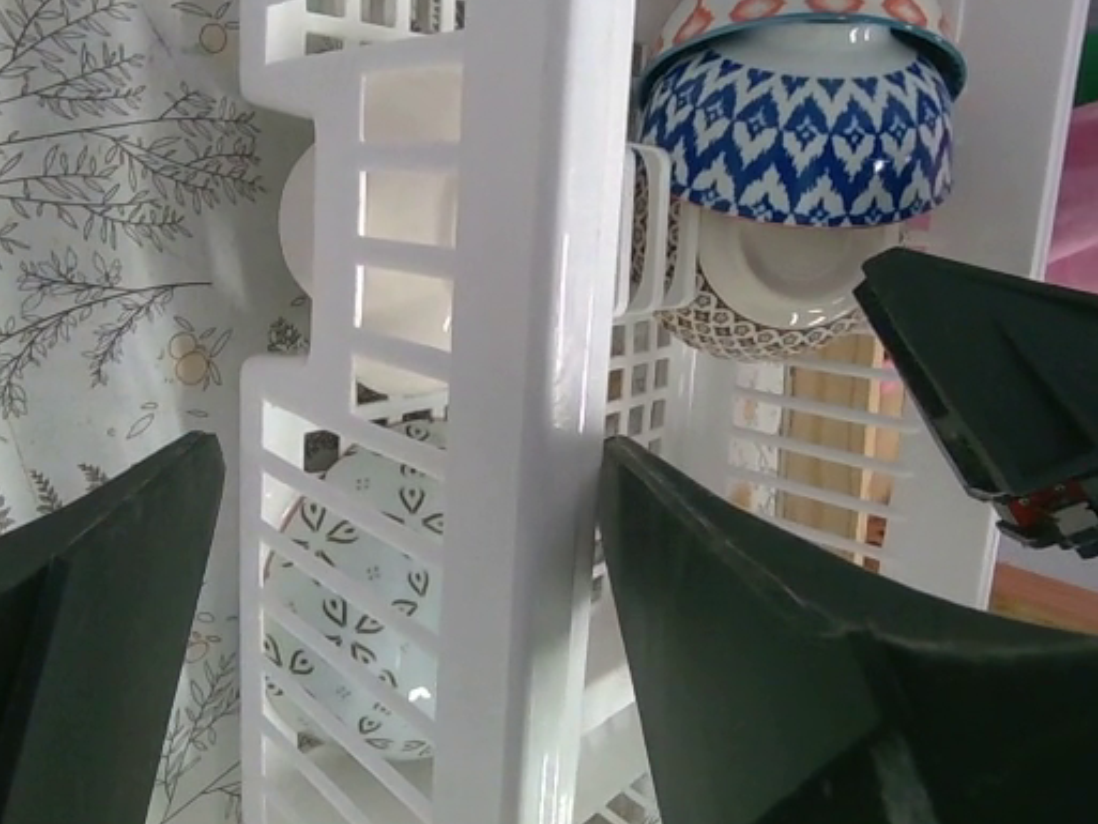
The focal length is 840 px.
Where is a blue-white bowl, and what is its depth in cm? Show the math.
Pixel: (758, 116)
Opposite edges: (643, 114), (952, 145)
Size in pixels = √((952 - 643)² + (145 - 114)²) = 311 px
Actual size ≈ 10.5 cm
Distance = focal length × actual size / size in pixels = 840 × 10.5 / 311 = 28.4 cm
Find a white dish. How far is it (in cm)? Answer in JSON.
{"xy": [384, 484], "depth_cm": 23.4}
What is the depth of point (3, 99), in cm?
19.9
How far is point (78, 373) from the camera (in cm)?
22.2
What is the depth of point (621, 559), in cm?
12.7
